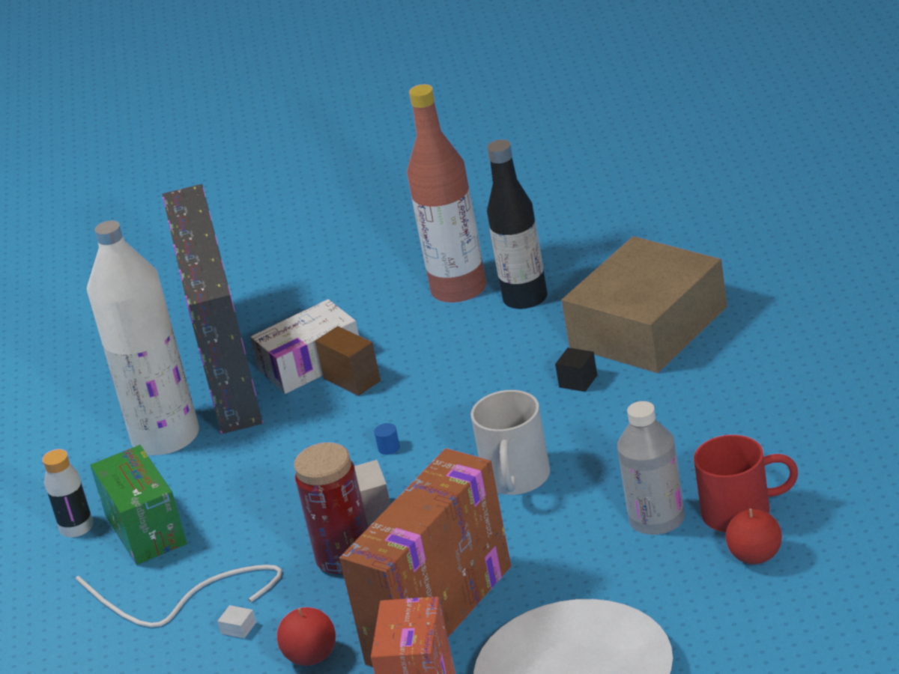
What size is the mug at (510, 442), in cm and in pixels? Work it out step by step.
True span ≈ 12.4 cm
Edge pixels: (501, 391), (520, 493)
Span in the image = sqrt((520 - 501)^2 + (493 - 391)^2) = 104 px
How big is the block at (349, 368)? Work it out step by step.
True span ≈ 8.8 cm
Edge pixels: (340, 327), (355, 394)
Span in the image = sqrt((355 - 340)^2 + (394 - 327)^2) = 69 px
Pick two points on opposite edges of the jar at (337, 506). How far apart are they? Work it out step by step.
True span ≈ 6.7 cm
Edge pixels: (304, 515), (362, 501)
Span in the image = sqrt((362 - 304)^2 + (515 - 501)^2) = 60 px
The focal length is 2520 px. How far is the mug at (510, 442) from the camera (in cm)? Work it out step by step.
Depth = focal length * true span / span in the image = 2520 * 12.4 / 104 = 300.5 cm
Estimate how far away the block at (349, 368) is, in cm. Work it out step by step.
Depth = focal length * true span / span in the image = 2520 * 8.8 / 69 = 321.4 cm
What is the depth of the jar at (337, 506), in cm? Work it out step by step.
Depth = focal length * true span / span in the image = 2520 * 6.7 / 60 = 281.4 cm
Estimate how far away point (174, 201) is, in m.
3.276
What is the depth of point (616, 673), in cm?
267.7
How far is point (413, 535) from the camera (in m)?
2.687
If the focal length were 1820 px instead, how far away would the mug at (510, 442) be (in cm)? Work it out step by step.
Depth = focal length * true span / span in the image = 1820 * 12.4 / 104 = 217.0 cm
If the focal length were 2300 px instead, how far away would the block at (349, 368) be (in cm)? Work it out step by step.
Depth = focal length * true span / span in the image = 2300 * 8.8 / 69 = 293.3 cm
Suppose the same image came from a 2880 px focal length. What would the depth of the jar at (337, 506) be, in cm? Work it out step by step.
Depth = focal length * true span / span in the image = 2880 * 6.7 / 60 = 321.6 cm
